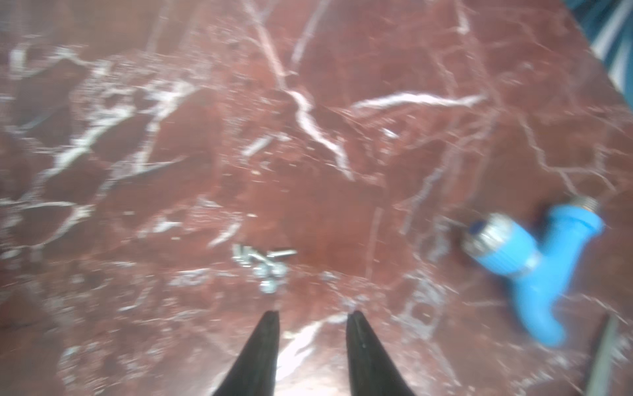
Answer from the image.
Query: Can you confirm the blue tap fitting at x=497, y=242 lies to the right of the end effector?
A. Yes
B. No
Result: A
Query: What's the remaining forward stroke to the blue tap fitting at x=497, y=242?
A. 4.3 cm
B. 6.5 cm
Result: B
